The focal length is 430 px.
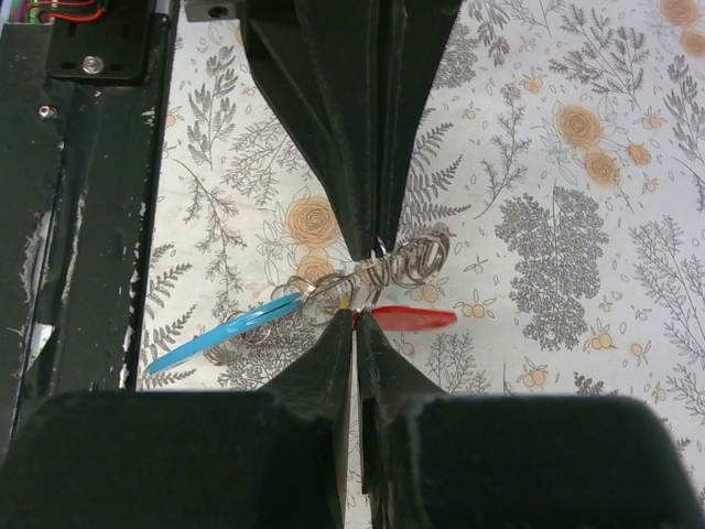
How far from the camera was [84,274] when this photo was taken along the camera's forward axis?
28.8cm

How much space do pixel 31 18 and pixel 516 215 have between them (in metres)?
0.41

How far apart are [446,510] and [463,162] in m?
0.33

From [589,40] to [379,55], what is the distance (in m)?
0.38

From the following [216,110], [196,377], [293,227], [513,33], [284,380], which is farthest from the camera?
[513,33]

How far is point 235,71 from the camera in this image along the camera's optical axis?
0.34m

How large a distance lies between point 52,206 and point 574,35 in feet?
1.47

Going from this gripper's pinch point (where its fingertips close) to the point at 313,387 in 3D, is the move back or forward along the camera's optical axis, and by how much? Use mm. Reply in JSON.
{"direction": "back", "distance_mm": 67}

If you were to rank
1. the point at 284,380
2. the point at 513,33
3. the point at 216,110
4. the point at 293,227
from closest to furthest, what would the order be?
the point at 284,380 < the point at 293,227 < the point at 216,110 < the point at 513,33

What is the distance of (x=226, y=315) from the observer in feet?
0.95

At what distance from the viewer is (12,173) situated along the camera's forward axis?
0.30 meters

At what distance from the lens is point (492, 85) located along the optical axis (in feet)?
1.18

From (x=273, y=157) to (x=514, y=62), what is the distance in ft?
0.74

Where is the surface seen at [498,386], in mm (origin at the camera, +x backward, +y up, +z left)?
(-292, -79, -97)

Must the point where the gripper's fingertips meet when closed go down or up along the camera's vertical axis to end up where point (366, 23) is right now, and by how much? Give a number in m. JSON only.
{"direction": "up", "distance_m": 0.074}

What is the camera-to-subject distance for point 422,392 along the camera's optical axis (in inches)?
3.18

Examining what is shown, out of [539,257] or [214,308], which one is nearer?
[214,308]

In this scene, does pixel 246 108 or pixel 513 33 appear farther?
pixel 513 33

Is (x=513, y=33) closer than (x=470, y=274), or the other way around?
(x=470, y=274)

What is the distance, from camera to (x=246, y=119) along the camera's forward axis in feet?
1.08

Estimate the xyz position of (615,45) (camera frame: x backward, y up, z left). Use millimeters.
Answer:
(-384, 202, -233)

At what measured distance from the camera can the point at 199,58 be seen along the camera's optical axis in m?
0.34

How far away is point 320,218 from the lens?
31.4 cm

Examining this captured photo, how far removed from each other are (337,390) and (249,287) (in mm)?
224

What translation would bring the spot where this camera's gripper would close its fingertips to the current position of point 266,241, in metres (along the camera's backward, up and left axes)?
(-0.156, 0.038, 0.063)

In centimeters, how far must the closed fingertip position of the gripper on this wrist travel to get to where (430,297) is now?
16.4

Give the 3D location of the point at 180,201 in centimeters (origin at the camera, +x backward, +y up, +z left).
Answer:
(-30.8, 4.9, 12.6)
